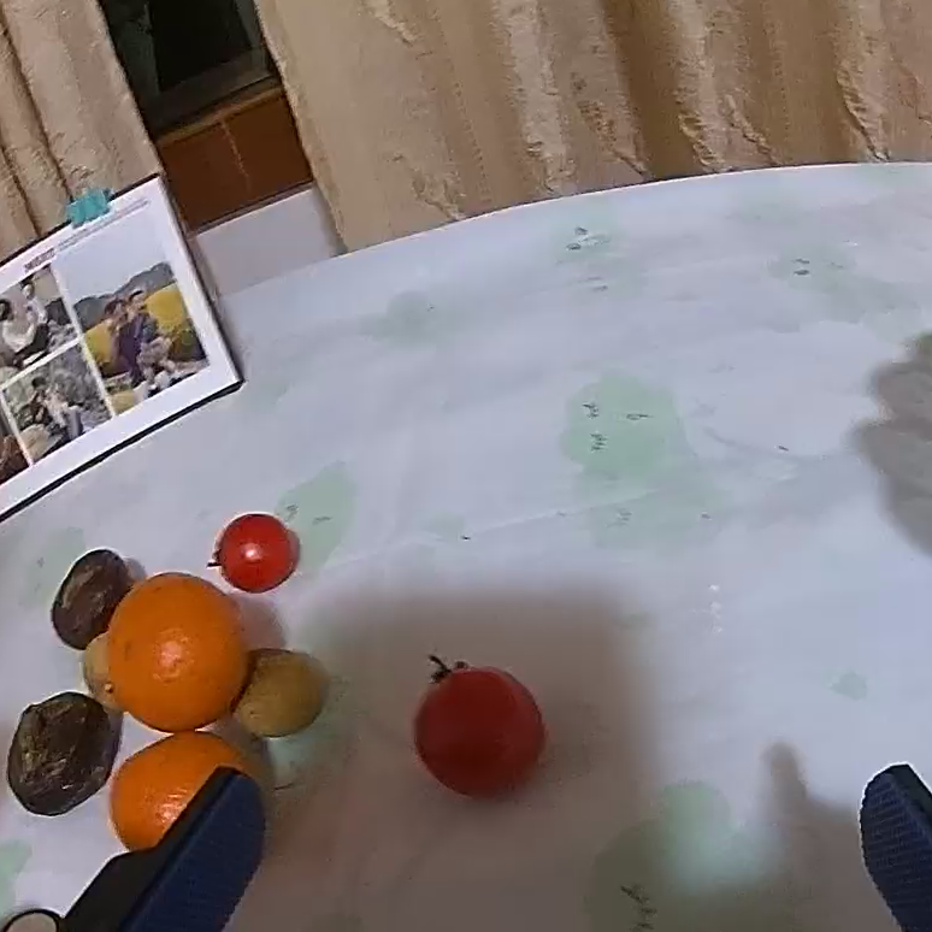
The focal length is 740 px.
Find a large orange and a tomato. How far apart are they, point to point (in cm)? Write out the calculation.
Large orange: at (177, 644), depth ≈ 15.6 cm
Tomato: at (478, 721), depth ≈ 15.3 cm
Gap in the image plane ≈ 7.3 cm
Depth gap = 15.6 − 15.3 = 0.3 cm
Distance = √(gap in the image plane² + depth gap²) = √(7.3² + 0.3²) = 7.3 cm
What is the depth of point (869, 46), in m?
0.481
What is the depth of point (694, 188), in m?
0.421
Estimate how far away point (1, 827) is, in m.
0.183
